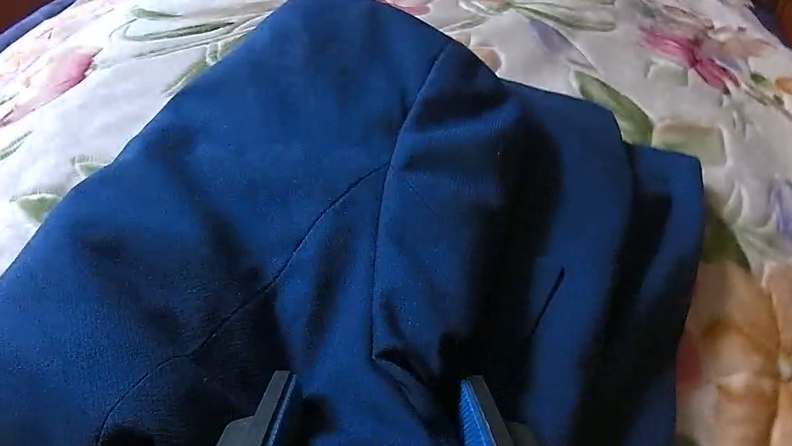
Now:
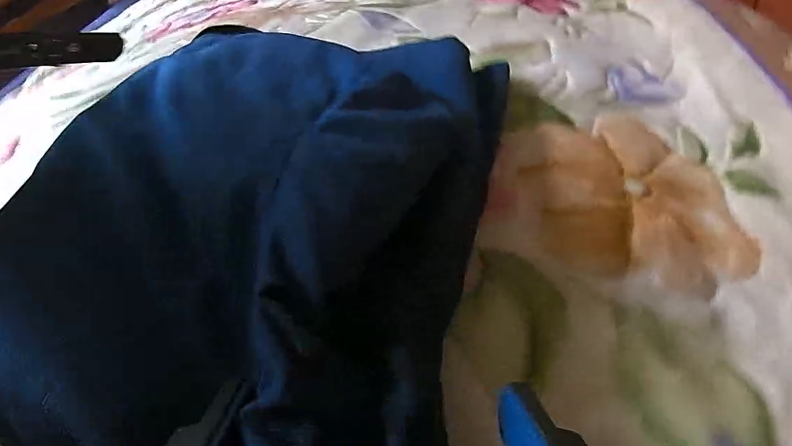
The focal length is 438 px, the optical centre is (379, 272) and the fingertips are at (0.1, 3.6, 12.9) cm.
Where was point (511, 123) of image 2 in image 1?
[706, 253]
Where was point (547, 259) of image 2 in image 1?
out of view
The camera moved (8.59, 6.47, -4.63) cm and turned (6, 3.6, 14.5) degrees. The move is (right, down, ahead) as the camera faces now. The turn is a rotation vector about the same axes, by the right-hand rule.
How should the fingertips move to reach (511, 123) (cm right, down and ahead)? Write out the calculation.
Same point in image 1: (706, 253)
Lens distortion: too large to triangulate
Estimated depth ≈ 27.1 cm
Right of the camera ≈ 8.8 cm
Down from the camera ≈ -10.0 cm
From the fingertips = (right, down, depth) − fingertips = (8.8, -10.0, 27.1) − (0.1, 3.6, 12.9) = (8.7, -13.6, 14.2) cm
Would the fingertips close on that exact spot? no
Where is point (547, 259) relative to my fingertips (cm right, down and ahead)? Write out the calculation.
Same point in image 1: out of view, so can't triangulate
Estimated depth ≈ 19.5 cm
Right of the camera ≈ 7.9 cm
Down from the camera ≈ -0.6 cm
From the fingertips = (right, down, depth) − fingertips = (7.9, -0.6, 19.5) − (0.1, 3.6, 12.9) = (7.8, -4.2, 6.6) cm
Would the fingertips close on that exact spot? no
